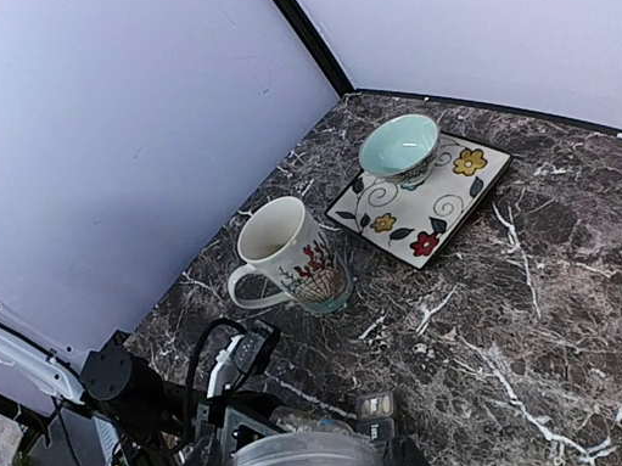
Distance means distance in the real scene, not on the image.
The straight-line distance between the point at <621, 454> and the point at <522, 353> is 143 mm.
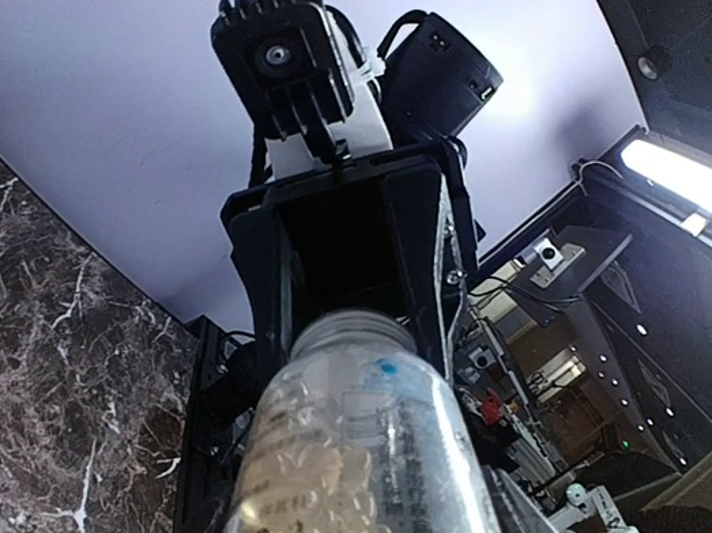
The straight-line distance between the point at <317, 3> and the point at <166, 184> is 666 mm.
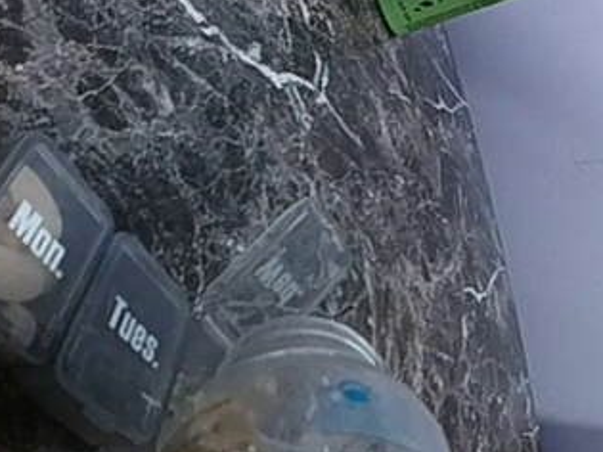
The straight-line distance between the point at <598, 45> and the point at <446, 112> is 252 mm.
